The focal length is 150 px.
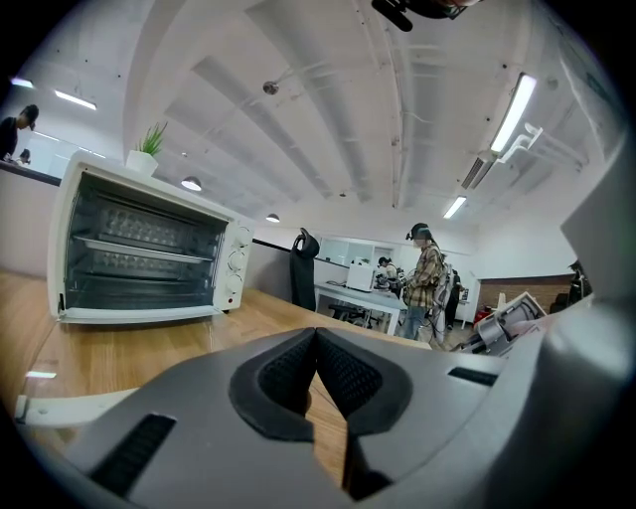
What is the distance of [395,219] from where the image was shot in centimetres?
478.5

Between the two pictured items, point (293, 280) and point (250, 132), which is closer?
point (293, 280)

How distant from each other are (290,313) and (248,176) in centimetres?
522.6

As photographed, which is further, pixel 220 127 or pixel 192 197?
pixel 220 127

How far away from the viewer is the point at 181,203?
0.22 metres

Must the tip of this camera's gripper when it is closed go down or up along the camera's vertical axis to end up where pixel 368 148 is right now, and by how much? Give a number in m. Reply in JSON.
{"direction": "up", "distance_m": 2.400}

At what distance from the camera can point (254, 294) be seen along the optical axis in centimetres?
62.2

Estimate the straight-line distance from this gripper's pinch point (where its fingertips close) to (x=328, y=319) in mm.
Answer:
451

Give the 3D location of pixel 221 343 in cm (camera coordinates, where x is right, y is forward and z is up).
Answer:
(-17.5, 23.6, -16.7)

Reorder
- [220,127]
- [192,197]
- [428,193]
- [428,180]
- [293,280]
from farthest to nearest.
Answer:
[428,193] > [428,180] > [220,127] > [293,280] > [192,197]

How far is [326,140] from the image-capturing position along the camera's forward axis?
9.360 ft

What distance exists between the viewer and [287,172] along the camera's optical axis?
13.876 feet

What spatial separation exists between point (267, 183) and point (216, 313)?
5442 mm

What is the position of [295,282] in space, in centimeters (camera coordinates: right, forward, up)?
(-9.2, 77.2, -14.1)

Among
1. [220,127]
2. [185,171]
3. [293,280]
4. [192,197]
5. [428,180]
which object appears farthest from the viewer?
[185,171]

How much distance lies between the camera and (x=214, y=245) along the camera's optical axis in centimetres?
33.4

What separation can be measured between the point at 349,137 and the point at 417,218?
359.8cm

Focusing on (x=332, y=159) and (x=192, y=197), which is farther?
(x=332, y=159)

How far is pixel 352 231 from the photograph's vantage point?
5.36 meters

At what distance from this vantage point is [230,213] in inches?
12.38

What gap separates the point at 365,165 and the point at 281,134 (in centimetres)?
216.6

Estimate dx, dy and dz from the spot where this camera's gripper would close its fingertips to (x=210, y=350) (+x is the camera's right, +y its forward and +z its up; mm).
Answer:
(-187, 96, -111)

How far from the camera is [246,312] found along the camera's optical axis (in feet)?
1.37

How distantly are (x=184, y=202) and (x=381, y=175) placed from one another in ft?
14.38

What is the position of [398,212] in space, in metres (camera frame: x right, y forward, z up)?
(2.996, 4.724, 1.529)

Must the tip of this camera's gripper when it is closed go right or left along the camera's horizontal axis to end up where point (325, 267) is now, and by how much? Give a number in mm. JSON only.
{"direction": "right", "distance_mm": 122}

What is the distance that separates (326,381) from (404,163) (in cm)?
383.4
